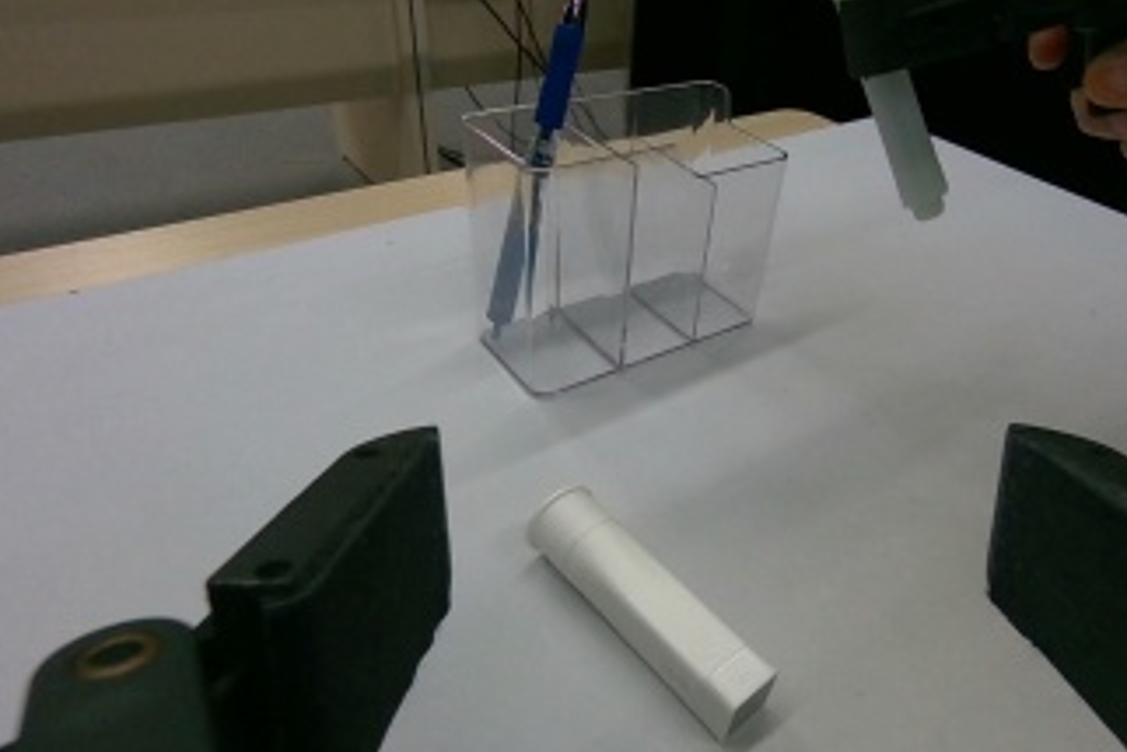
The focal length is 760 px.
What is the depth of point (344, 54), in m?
1.503
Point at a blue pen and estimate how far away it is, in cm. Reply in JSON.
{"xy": [519, 243], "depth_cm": 28.3}
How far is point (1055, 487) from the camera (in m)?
0.085
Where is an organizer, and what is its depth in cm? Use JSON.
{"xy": [621, 225], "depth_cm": 29.2}
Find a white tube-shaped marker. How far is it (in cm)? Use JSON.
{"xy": [708, 669], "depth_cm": 20.7}
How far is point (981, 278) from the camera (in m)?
0.443
